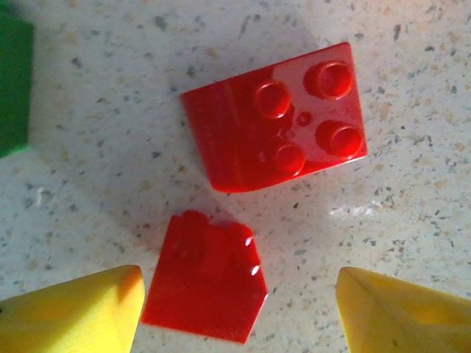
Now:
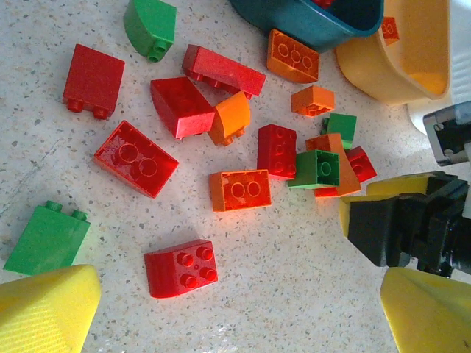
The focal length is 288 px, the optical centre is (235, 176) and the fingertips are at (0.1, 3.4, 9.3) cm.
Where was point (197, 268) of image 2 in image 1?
[305, 122]
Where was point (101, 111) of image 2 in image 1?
out of view
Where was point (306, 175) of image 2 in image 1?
out of view
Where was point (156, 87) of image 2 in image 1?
out of view
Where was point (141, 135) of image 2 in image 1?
out of view
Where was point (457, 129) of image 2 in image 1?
out of view
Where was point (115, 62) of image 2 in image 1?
out of view
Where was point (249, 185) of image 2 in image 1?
out of view
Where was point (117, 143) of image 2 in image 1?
out of view
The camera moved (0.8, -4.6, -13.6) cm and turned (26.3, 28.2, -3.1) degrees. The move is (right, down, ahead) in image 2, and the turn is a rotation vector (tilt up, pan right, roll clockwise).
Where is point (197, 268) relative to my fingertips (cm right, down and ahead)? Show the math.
In image 1: (305, 122)
Lens distortion: small
With the camera's turn undone = (305, 122) rotated by (-26.3, -28.2, 3.1) degrees = (157, 260)
Parallax in x = 157 - 197 = -40 px
Pixels from centre = 157 - 235 = -78 px
Depth = (focal length · move right - pixels from centre · move ahead) / parallax = (288 · 0.8 - (-78) · (-13.6)) / (-40) = (230.4 - 1060.8) / (-40) = -830.4 / (-40) = 20.8 cm
Right of the camera = (x - centre x) · depth / focal length = (197 - 235) · 20.8 / 288 = -2.7 cm
Down from the camera = (y - centre y) · depth / focal length = (268 - 176) · 20.8 / 288 = 6.6 cm
From the fingertips = (right, down, depth) - fingertips = (-2.7, 6.6, 20.8) - (0.1, 3.4, 9.3) = (-2.8, 3.2, 11.5) cm
Between the fingers? no
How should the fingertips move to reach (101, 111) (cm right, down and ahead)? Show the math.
In image 1: out of view, so can't triangulate
Estimated depth ≈ 19.3 cm
Right of the camera = (x - centre x) · depth / focal length = (101 - 235) · 19.3 / 288 = -9.0 cm
Down from the camera = (y - centre y) · depth / focal length = (111 - 176) · 19.3 / 288 = -4.4 cm
From the fingertips = (right, down, depth) - fingertips = (-9.0, -4.4, 19.3) - (0.1, 3.4, 9.3) = (-9.1, -7.8, 10.0) cm
Between the fingers? no
